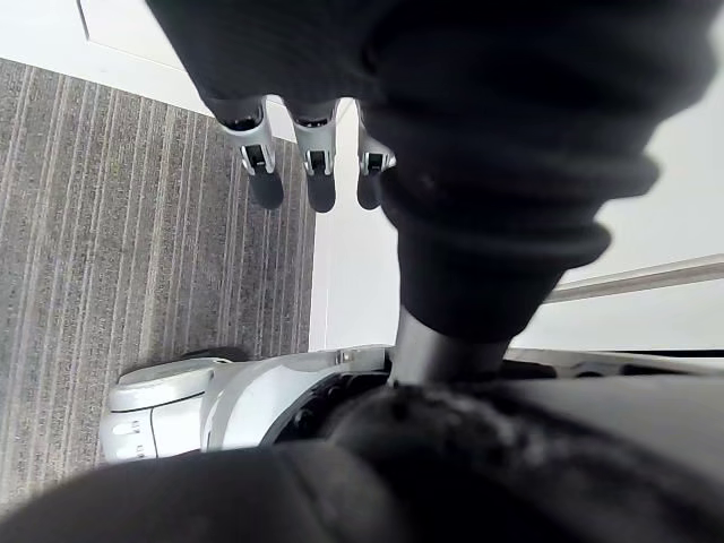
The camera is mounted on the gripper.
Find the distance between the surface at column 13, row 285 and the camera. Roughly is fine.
17 inches or so.

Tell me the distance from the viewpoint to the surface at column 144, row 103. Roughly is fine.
20 inches.

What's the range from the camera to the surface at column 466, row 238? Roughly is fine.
It's roughly 2 inches from the lens.

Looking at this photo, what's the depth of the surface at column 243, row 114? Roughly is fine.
Approximately 5 inches.

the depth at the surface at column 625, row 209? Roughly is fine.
8 inches from the camera.

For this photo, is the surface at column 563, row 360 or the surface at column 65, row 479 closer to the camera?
Going with the surface at column 563, row 360.

